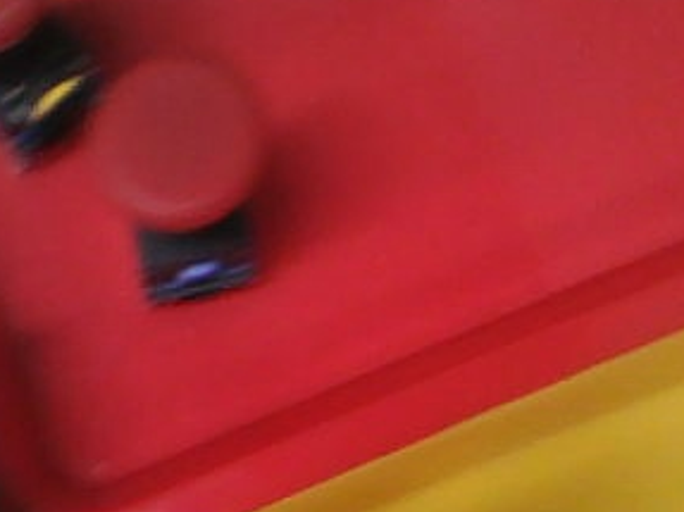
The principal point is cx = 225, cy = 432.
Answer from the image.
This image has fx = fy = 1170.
Q: Assuming the axes x right, y down, z forward, what is the location of the red button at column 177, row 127 in cm relative to the camera?
A: (-1.0, -6.5, 25.1)
